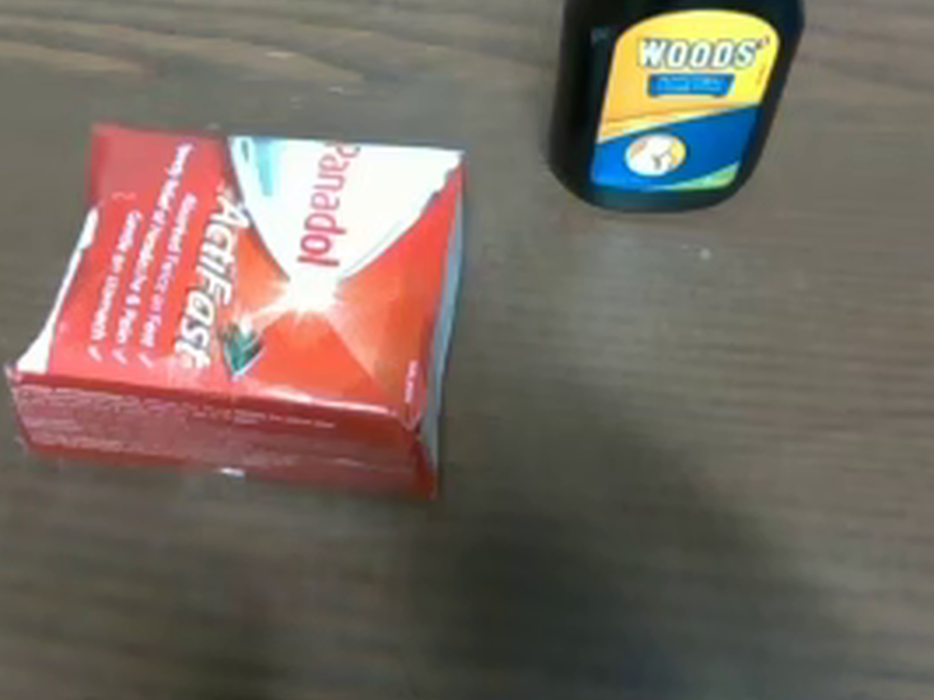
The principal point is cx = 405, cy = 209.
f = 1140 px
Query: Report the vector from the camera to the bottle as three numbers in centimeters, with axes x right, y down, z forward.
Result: (5.7, -4.0, 23.4)
